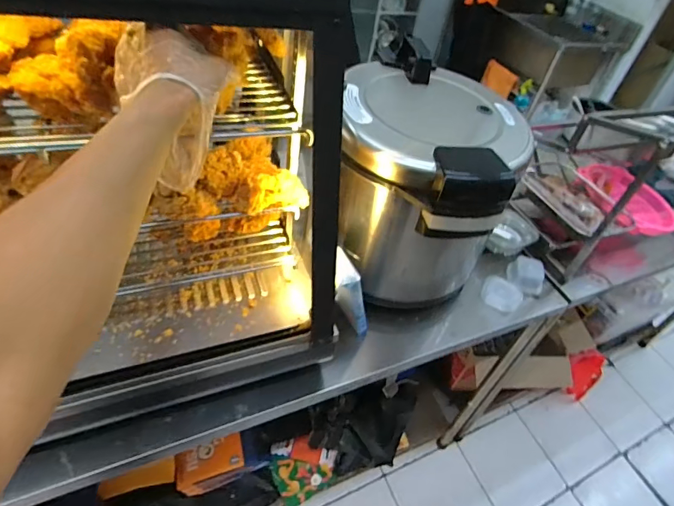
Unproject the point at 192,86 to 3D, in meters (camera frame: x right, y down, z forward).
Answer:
(-0.123, -0.143, 0.369)

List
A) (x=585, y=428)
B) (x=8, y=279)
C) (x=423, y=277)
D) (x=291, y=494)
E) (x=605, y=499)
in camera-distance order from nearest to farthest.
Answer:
(x=8, y=279)
(x=423, y=277)
(x=291, y=494)
(x=605, y=499)
(x=585, y=428)

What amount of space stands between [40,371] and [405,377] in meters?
1.304

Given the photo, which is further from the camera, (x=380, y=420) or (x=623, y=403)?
(x=623, y=403)

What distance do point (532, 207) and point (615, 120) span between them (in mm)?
326

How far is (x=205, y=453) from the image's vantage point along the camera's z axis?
1262mm

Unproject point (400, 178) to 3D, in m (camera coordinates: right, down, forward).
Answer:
(0.100, -0.117, 0.648)

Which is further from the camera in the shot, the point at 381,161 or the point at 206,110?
the point at 381,161

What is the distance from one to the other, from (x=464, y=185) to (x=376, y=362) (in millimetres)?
440

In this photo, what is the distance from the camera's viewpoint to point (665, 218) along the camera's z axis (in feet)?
3.876

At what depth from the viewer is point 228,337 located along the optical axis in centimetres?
63.9

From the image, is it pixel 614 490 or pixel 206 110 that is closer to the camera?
pixel 206 110

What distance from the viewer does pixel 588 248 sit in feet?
3.088

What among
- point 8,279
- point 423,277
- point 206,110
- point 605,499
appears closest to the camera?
point 8,279

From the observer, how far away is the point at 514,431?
5.439ft

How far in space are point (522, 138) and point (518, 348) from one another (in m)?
0.628

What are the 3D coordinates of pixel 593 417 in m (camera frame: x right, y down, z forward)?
(1.078, 0.687, 1.741)

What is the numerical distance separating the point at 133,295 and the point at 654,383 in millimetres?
2276

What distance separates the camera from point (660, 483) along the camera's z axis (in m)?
1.565

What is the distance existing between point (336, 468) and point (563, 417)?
104.3 centimetres

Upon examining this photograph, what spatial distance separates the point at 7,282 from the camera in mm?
246

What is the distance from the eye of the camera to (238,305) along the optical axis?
0.682 meters

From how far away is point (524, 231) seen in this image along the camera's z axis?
102.5 cm
